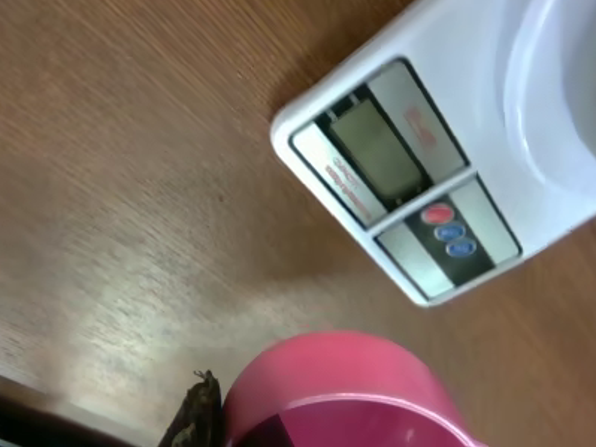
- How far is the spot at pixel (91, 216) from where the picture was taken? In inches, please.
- Its depth is about 8.5 inches.
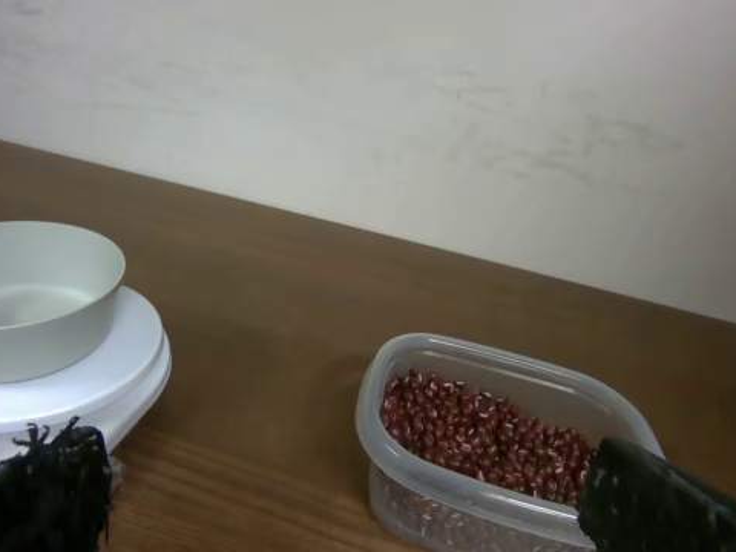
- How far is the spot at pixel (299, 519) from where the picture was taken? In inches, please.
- Its depth is about 10.7 inches.
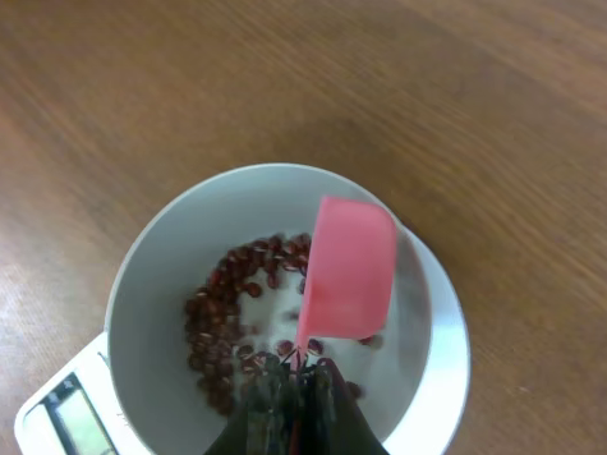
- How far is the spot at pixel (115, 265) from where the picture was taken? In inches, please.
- Its depth is about 10.4 inches.
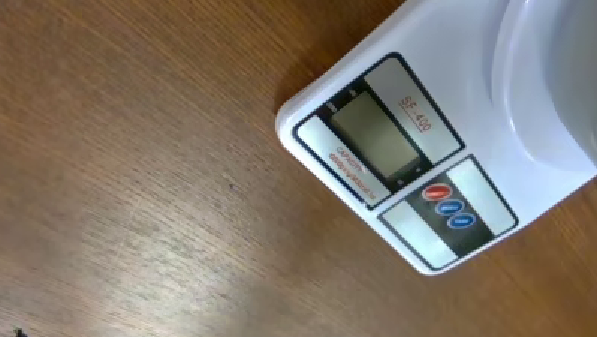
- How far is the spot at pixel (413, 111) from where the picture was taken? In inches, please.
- Its depth is about 8.7 inches.
